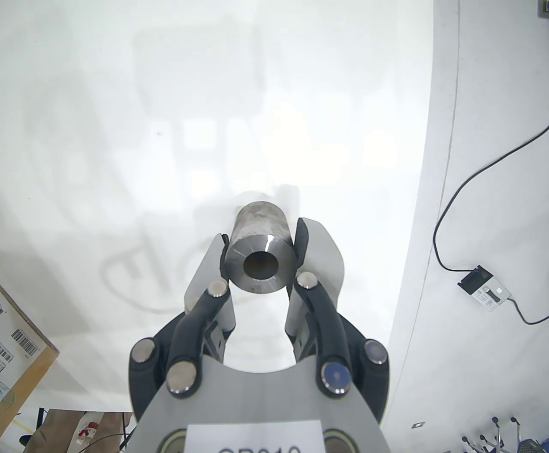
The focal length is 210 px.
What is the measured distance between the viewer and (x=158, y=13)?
0.09 m

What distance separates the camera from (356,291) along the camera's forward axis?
17.6 centimetres

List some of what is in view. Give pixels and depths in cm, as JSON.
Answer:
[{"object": "cylinder", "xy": [257, 223], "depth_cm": 10.0}]

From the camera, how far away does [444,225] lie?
762 millimetres

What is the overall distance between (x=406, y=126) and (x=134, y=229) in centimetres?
19.0

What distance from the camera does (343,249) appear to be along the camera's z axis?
0.515 ft

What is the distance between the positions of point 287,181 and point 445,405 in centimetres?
222.4

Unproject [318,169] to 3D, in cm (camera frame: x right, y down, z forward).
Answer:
(3.2, -3.2, 12.9)

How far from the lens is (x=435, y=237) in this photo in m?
0.78

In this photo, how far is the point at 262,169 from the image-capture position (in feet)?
0.42

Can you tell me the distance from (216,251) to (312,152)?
0.08 m

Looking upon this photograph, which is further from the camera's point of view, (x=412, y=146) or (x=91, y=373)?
(x=91, y=373)

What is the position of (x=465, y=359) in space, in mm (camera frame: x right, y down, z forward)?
(1189, 817, 1118)

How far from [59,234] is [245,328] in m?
0.17

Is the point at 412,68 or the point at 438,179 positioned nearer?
the point at 412,68

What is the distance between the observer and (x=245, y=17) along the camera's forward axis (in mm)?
95

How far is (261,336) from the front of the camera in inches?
7.87
